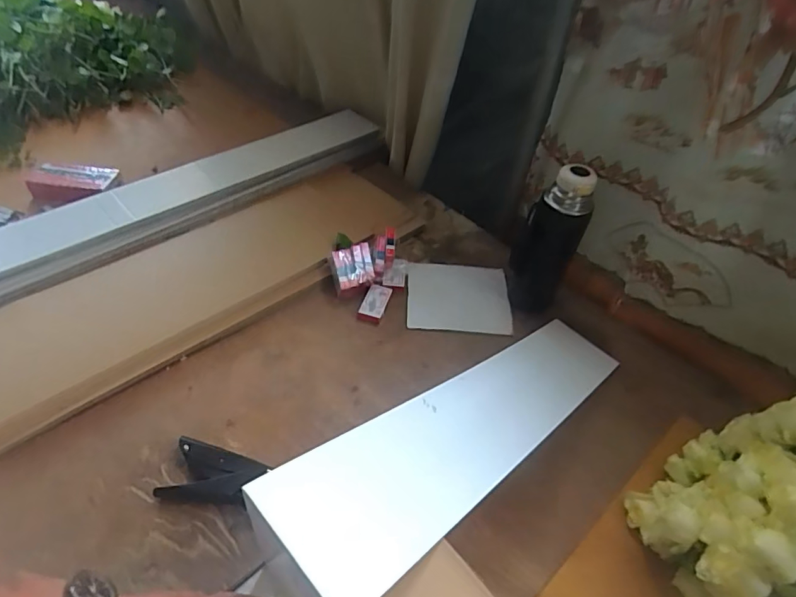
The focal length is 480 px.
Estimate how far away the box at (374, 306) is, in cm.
81.2
